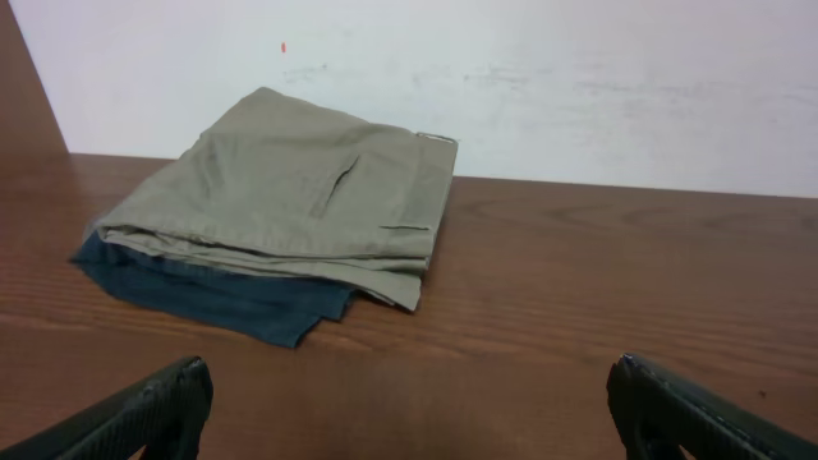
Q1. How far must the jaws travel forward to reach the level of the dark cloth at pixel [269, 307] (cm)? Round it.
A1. 20 cm

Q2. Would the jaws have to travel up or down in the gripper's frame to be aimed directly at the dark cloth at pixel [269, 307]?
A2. down

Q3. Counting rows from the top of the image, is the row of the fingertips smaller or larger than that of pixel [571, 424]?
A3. smaller

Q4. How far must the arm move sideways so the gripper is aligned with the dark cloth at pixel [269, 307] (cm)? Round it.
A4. 11 cm left

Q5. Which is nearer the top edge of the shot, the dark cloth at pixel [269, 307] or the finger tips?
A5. the dark cloth at pixel [269, 307]

